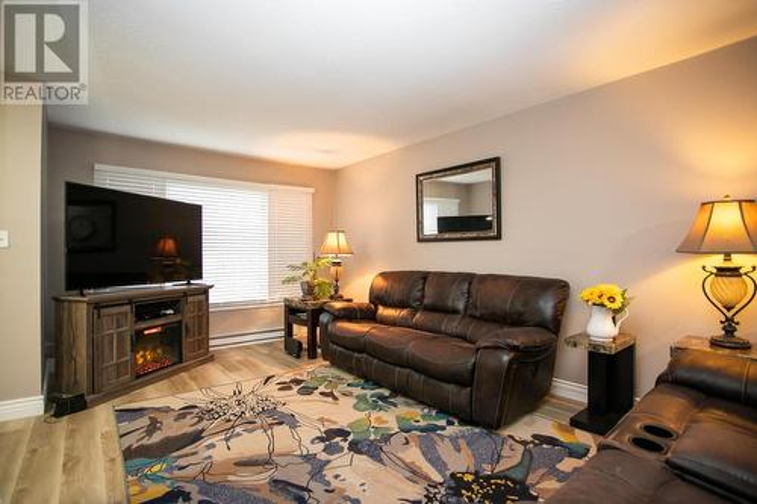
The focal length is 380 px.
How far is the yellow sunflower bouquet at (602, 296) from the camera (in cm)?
244.9
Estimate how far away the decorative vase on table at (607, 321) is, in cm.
250.2
